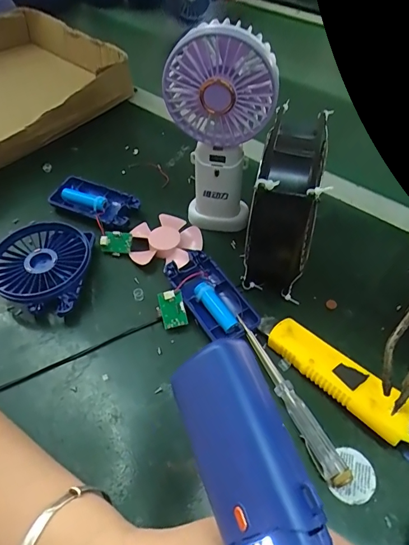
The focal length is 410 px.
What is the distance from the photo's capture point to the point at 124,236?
395 millimetres

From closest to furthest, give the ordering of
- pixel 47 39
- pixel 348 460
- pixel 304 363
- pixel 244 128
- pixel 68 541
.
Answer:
pixel 68 541, pixel 348 460, pixel 304 363, pixel 244 128, pixel 47 39

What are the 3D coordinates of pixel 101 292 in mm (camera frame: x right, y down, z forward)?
(-95, 18, 374)

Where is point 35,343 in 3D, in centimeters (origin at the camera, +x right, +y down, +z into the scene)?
(-14.1, 6.0, 33.9)

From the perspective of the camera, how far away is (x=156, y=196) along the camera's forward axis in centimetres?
45.4

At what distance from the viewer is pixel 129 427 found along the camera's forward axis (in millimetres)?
296

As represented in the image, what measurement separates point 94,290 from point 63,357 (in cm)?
6.9

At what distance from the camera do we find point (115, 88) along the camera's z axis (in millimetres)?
540

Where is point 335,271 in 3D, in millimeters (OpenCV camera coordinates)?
(131, -1, 406)

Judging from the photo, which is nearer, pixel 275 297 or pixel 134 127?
pixel 275 297

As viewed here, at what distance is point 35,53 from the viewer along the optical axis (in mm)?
695

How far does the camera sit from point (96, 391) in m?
0.31

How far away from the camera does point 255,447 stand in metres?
0.16

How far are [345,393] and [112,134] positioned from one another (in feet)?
1.38

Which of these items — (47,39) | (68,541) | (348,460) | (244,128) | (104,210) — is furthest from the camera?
(47,39)

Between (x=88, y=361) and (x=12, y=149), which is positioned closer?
(x=88, y=361)

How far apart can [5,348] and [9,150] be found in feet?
0.79

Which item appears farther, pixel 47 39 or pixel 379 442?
pixel 47 39

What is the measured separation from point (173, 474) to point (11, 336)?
7.07 inches

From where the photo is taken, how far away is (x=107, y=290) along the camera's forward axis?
37.5cm

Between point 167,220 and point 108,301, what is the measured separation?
0.10 meters

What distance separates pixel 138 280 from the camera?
14.86 inches

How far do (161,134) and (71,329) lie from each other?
0.29 metres
